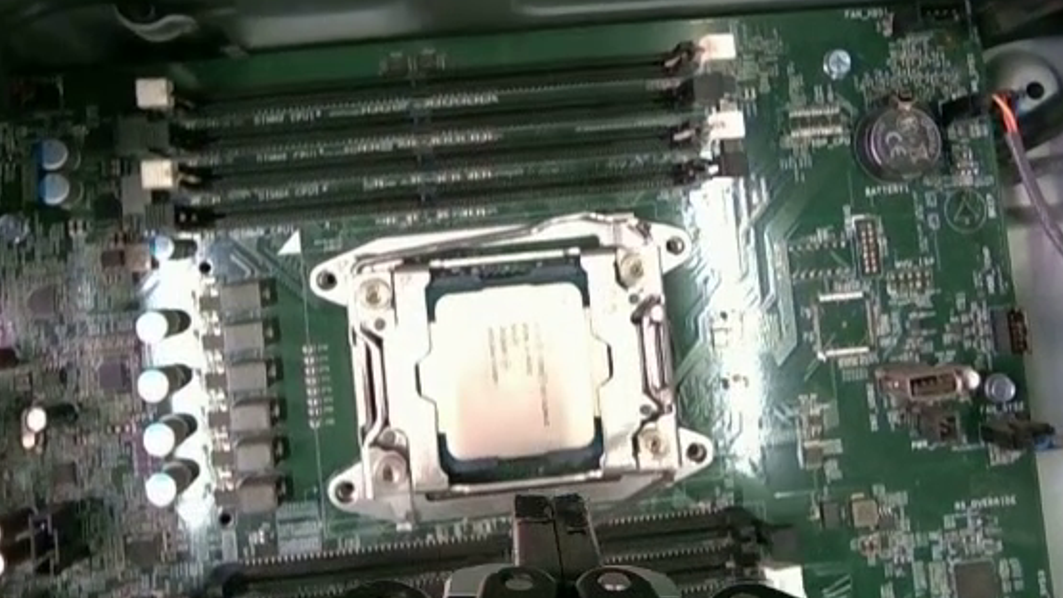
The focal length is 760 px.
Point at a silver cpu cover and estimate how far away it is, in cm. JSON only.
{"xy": [389, 361], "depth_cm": 19.6}
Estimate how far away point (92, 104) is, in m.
0.20
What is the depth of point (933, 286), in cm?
21.0
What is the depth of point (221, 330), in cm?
19.9
